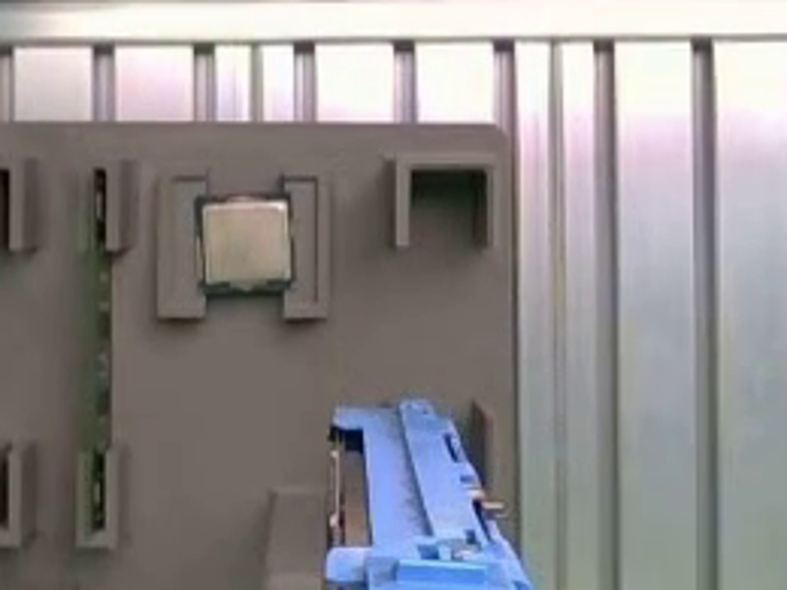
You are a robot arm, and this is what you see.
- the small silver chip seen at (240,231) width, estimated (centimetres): 3.4
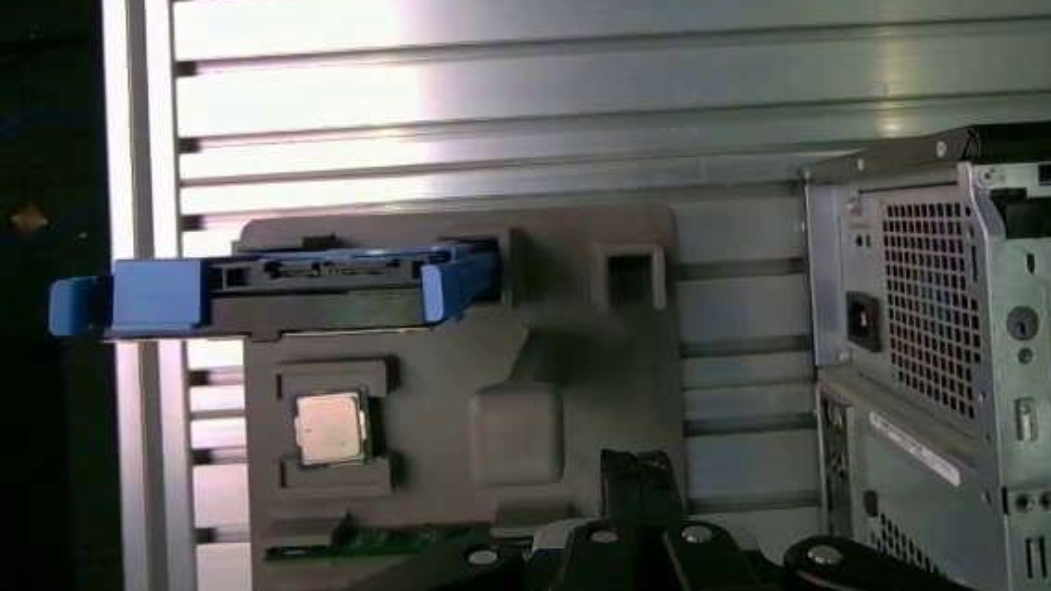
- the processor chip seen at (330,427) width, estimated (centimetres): 3.5
